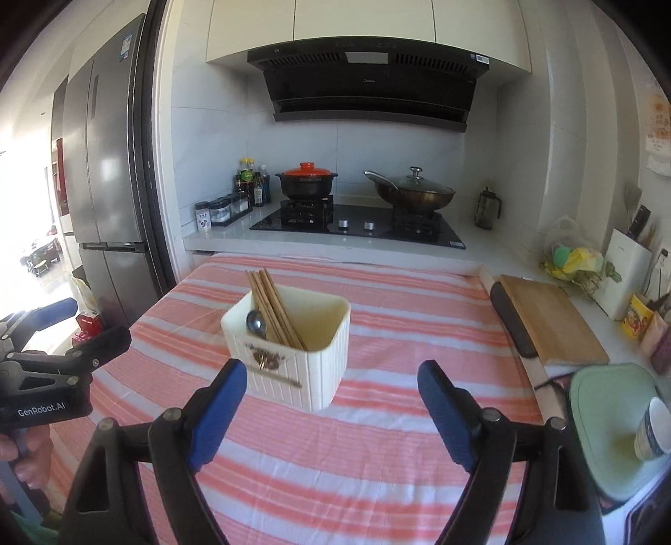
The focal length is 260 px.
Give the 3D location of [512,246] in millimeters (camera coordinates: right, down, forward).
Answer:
(713, -172, 821)

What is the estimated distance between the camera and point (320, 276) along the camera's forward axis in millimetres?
691

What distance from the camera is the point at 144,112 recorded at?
527 mm

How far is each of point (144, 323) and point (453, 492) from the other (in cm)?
68.2

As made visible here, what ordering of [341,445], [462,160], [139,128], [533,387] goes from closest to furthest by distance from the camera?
1. [341,445]
2. [533,387]
3. [139,128]
4. [462,160]

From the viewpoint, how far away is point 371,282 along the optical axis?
0.670 meters

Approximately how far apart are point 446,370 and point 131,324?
5.058ft

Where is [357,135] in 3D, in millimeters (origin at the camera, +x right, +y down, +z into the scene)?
(124, -732, 1063)

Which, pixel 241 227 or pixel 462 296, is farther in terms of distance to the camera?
pixel 241 227

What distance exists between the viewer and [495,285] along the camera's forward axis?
566 millimetres

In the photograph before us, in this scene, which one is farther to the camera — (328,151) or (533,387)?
(328,151)

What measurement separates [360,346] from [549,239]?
718mm

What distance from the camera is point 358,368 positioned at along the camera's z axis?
420 millimetres

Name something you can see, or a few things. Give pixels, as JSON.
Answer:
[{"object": "pale cup", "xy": [654, 427]}, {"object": "green mat", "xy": [604, 394]}]

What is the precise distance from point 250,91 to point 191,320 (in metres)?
1.214

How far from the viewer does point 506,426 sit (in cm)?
6.4

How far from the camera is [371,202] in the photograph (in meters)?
1.201

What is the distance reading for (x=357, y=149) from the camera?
1095mm
